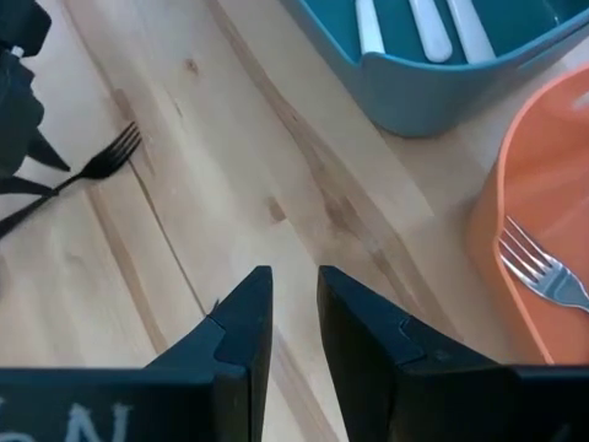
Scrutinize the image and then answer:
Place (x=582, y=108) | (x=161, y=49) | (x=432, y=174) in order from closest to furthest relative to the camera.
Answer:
(x=582, y=108) → (x=432, y=174) → (x=161, y=49)

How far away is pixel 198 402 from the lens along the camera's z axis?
0.033 m

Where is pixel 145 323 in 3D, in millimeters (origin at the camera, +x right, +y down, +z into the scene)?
(-110, 75, 288)

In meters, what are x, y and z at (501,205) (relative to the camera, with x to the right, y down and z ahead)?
(0.080, -0.006, 0.162)

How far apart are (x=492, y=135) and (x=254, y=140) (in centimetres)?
16.8

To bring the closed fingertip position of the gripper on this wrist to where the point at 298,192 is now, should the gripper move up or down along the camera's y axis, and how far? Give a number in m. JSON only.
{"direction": "up", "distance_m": 0.039}

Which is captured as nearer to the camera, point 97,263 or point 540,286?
point 540,286

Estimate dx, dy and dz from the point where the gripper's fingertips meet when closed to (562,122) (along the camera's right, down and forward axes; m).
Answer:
(0.132, -0.068, 0.102)

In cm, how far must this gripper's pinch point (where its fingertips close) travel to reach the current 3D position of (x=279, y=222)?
18.3

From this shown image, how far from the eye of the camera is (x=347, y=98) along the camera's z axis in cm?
30.4

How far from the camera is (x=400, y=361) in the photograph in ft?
0.208

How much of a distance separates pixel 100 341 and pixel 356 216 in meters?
0.209

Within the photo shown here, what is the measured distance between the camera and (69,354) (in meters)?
0.290

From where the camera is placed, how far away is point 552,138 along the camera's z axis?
23.3 cm

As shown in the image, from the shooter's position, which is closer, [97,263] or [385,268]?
[385,268]

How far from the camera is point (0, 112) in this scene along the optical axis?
0.187 m

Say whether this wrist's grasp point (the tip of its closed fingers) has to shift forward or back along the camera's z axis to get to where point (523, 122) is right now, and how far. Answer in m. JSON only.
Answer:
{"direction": "forward", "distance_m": 0.062}

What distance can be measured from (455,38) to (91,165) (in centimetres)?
29.8

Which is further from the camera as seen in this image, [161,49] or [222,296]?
[161,49]

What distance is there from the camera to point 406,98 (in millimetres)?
213

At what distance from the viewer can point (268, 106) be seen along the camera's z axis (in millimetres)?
311

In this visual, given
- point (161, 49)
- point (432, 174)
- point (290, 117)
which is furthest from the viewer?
point (161, 49)

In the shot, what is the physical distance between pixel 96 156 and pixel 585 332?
365 millimetres

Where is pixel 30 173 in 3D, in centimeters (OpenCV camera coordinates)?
(-22.7, -4.1, 32.7)

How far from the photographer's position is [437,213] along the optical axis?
0.279 metres

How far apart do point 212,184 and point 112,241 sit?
9.1 cm

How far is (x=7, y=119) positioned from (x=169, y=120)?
0.454ft
